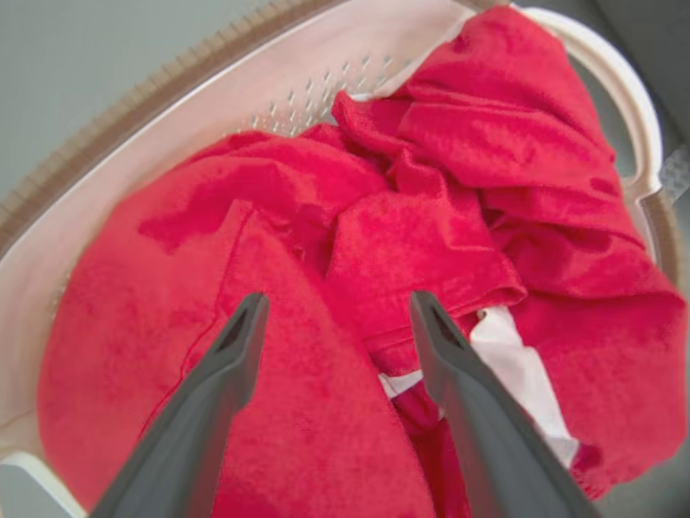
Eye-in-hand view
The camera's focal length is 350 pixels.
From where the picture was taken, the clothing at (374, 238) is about 0.16 meters away.
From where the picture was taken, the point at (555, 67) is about 0.15 meters away.
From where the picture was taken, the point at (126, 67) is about 0.27 meters away.
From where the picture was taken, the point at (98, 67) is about 0.27 meters away.
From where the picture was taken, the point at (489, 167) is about 0.16 meters away.
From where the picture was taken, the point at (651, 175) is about 0.17 meters away.
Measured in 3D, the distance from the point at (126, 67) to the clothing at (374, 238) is 0.26 meters.
